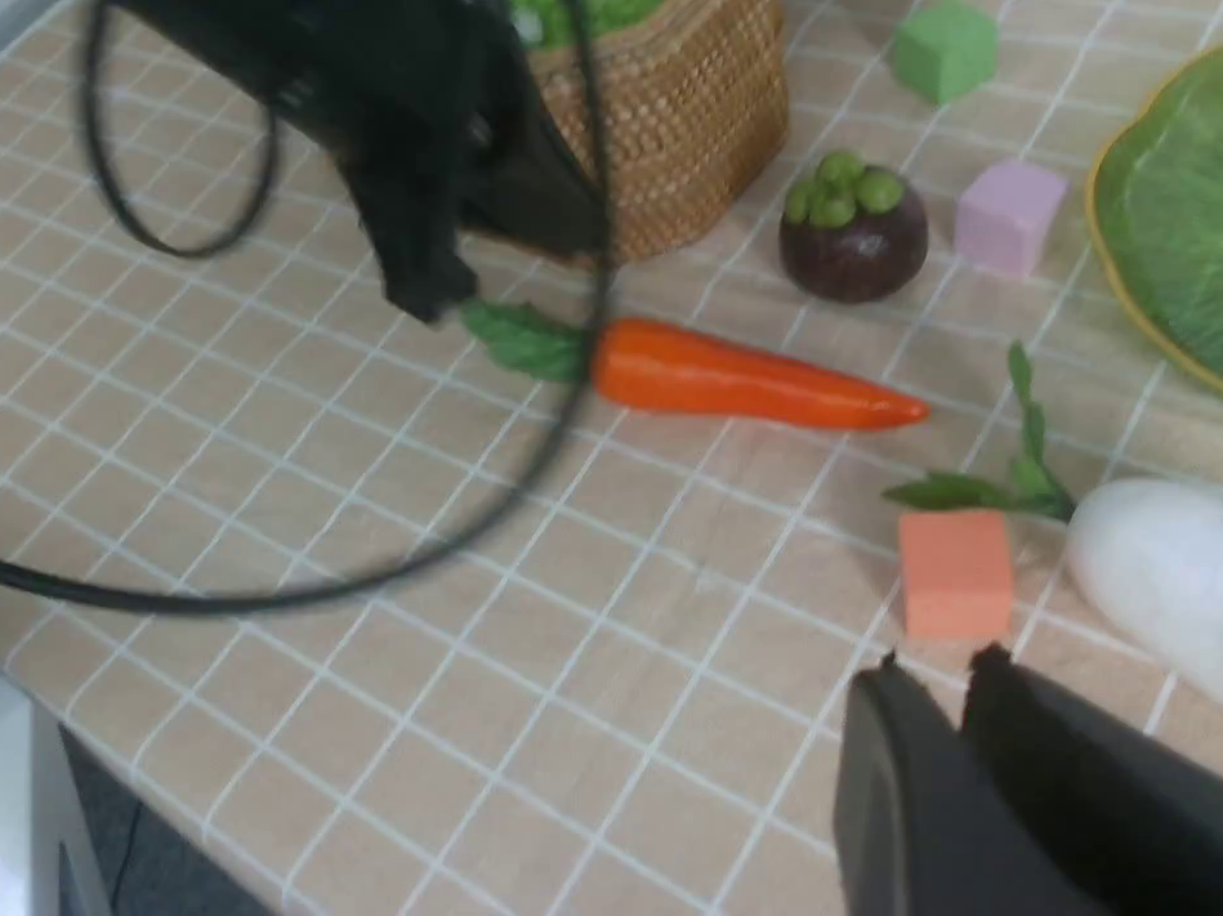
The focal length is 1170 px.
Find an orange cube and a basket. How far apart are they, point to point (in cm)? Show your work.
Orange cube: at (953, 544), depth ≈ 42.7 cm
Basket: at (695, 95), depth ≈ 53.1 cm
Offset across the image ≈ 21.1 cm
Depth offset = 53.1 - 42.7 = 10.4 cm
Distance = sqrt(offset across the image^2 + depth offset^2) = sqrt(21.1^2 + 10.4^2) = 23.5 cm
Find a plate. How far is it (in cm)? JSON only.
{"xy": [1187, 170], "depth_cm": 52.1}
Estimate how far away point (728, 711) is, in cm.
45.3
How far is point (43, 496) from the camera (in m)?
0.63
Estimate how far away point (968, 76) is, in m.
0.61
